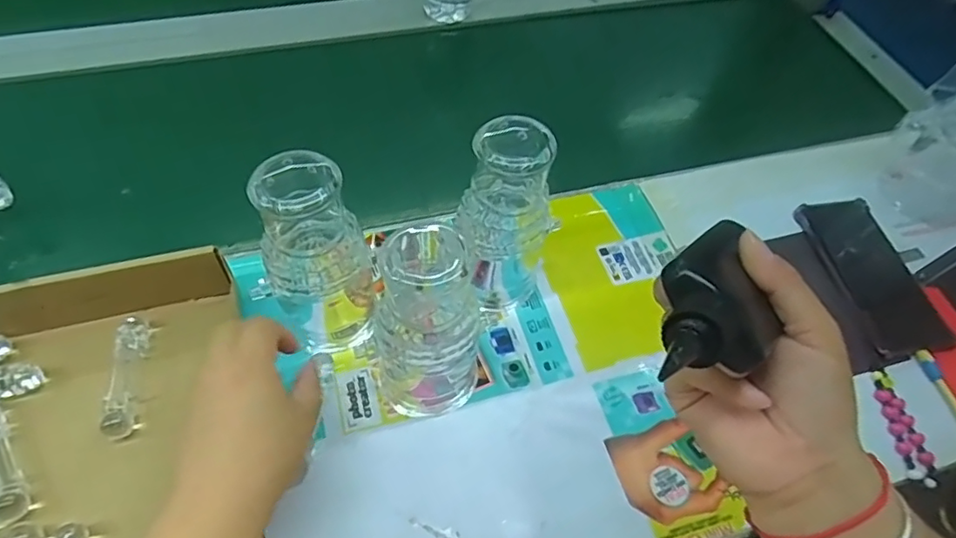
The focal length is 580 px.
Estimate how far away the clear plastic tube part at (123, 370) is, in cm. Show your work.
Edges: (135, 315), (117, 440)
Physical size ≈ 9.6 cm
Size in the image = √((135 − 117)² + (440 − 315)²) = 126 px
Depth = focal length × physical size ÷ size in the image = 580 × 9.6 ÷ 126 = 44.2 cm
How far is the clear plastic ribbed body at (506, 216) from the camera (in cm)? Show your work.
Edges: (503, 115), (503, 311)
Physical size ≈ 15.3 cm
Size in the image = 311 − 115 = 196 px
Depth = focal length × physical size ÷ size in the image = 580 × 15.3 ÷ 196 = 45.3 cm
